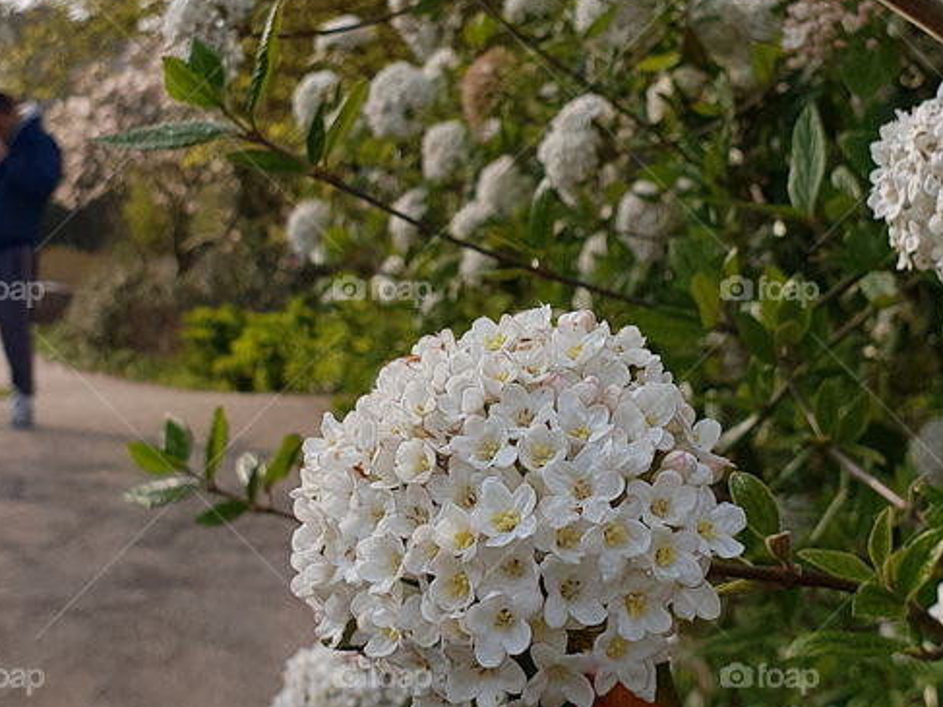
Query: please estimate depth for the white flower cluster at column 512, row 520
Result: Depth: 0.294 meters.
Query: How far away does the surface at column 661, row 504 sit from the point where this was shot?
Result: Estimated at 0.300 meters.
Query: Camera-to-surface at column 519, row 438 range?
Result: Roughly 0.303 meters.
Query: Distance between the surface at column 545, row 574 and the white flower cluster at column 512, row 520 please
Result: Best guess: 0.011 meters.
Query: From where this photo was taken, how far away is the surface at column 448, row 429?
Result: Somewhere near 0.310 meters.
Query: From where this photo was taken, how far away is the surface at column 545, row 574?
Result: Its depth is about 0.293 meters.
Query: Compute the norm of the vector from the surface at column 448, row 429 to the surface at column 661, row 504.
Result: My estimate is 0.040 meters.
